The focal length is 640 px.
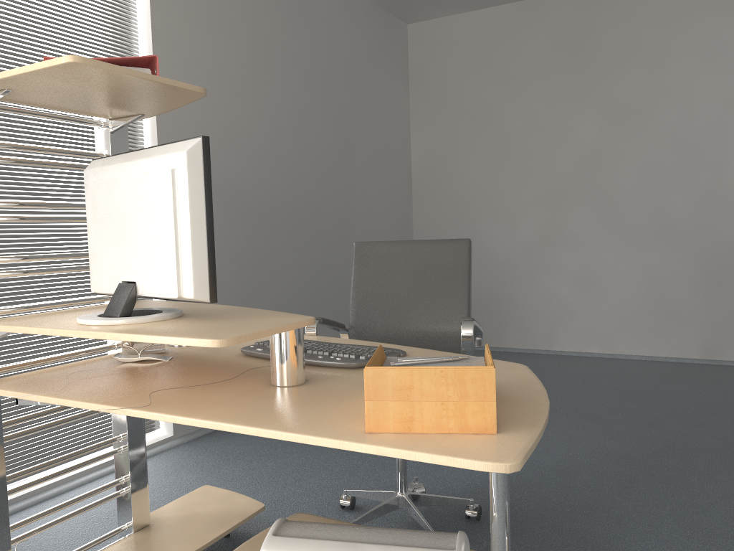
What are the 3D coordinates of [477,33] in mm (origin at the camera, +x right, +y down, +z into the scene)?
(962, -2116, 5561)

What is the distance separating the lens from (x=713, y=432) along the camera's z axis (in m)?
3.27

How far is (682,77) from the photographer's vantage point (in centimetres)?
482

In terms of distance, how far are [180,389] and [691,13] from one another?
4895mm

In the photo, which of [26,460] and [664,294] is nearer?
[26,460]

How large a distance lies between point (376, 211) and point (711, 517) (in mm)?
3541

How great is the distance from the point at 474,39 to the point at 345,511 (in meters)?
4.42

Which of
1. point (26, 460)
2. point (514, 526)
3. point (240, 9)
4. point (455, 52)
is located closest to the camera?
point (514, 526)

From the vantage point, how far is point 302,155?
14.4 feet

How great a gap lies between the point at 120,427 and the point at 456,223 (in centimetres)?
417

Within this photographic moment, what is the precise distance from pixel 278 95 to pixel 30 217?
261 cm

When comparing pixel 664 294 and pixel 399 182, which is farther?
pixel 399 182

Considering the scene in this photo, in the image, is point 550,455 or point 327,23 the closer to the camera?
point 550,455

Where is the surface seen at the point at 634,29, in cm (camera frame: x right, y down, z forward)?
(209, -192, 496)

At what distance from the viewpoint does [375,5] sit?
17.5 feet

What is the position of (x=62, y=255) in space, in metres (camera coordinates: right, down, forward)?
(-0.89, -0.06, 1.86)

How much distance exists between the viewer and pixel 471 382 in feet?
3.54

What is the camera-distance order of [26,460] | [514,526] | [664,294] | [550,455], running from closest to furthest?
1. [514,526]
2. [26,460]
3. [550,455]
4. [664,294]

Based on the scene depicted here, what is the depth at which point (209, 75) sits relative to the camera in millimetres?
3587

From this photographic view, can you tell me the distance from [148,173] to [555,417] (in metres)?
2.85

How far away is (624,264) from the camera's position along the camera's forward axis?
16.8ft

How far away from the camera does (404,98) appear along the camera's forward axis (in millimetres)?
5821

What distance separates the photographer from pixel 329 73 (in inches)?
185
